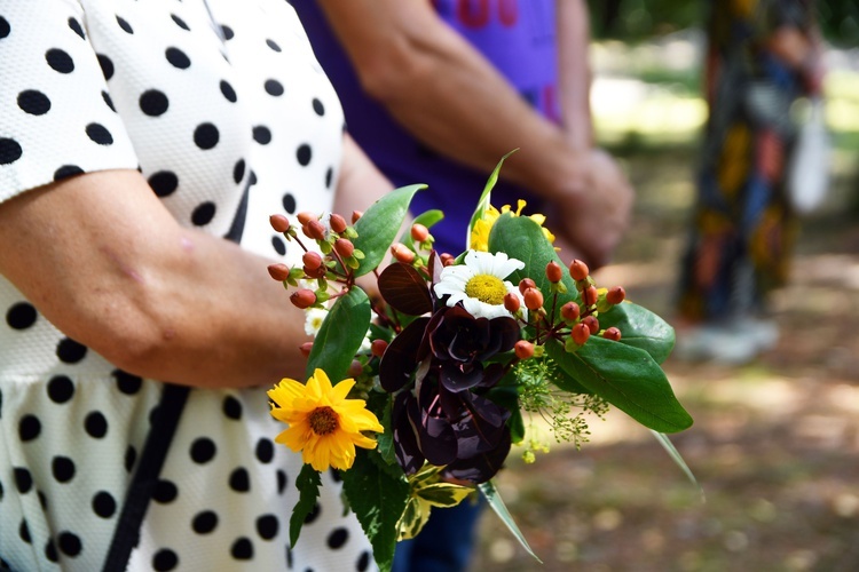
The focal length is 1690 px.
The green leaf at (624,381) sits ninety-three centimetres from the camera.
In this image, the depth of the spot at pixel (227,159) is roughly one hundred five centimetres.
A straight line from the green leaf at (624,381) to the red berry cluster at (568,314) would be six centimetres long.
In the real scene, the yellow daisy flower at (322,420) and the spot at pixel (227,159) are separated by twenty-two centimetres, point to point.
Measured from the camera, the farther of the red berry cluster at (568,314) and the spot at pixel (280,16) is the spot at pixel (280,16).
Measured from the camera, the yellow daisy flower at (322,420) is ninety centimetres away.
